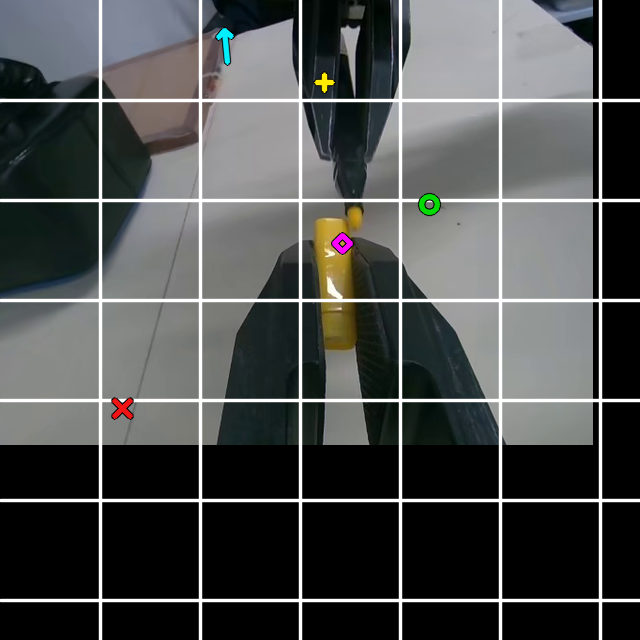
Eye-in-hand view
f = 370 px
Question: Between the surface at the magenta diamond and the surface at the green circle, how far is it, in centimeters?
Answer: 19.4 cm

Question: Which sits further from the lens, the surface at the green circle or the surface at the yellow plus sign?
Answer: The surface at the green circle

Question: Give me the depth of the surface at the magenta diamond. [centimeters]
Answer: 9.3 cm

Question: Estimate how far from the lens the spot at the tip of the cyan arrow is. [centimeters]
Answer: 62.9 cm

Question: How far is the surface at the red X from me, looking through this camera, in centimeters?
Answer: 23.1 cm

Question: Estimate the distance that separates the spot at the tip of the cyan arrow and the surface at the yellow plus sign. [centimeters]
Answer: 60.4 cm

